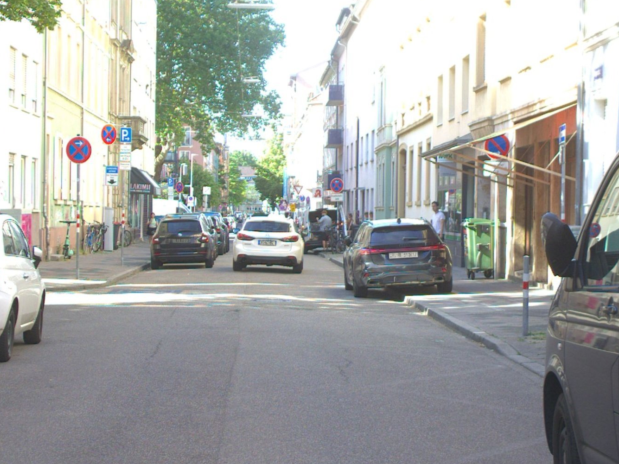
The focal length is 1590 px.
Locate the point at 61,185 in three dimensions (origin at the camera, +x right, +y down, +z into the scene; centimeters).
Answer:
(-732, -137, 4672)

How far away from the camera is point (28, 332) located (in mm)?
16410

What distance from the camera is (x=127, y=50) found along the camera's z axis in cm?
6513

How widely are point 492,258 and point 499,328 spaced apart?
1428cm

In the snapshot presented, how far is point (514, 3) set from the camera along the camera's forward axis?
36823 millimetres

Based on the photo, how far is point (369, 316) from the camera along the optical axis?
2390cm

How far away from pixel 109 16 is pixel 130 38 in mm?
6667

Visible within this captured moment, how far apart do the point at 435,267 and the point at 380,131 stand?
2018 inches

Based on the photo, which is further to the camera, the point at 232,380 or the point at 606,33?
the point at 606,33

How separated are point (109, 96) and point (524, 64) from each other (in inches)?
1018

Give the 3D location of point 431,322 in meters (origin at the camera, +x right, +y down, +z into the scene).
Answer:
(1.79, 1.33, 23.36)

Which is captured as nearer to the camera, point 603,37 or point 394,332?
point 394,332

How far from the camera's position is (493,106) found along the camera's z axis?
128 feet

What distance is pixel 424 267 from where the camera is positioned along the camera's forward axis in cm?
2911

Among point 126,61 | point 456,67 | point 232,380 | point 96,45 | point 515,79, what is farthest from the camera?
point 126,61

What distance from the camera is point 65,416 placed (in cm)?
1179

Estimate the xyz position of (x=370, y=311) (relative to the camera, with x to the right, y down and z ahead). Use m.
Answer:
(0.98, 1.26, 25.43)

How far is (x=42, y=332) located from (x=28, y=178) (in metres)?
23.3

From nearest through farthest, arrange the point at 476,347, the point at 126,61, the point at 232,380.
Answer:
the point at 232,380, the point at 476,347, the point at 126,61

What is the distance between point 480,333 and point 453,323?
8.85 feet

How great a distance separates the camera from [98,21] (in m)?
54.8

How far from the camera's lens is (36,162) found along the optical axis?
139 feet

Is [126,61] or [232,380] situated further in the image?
[126,61]
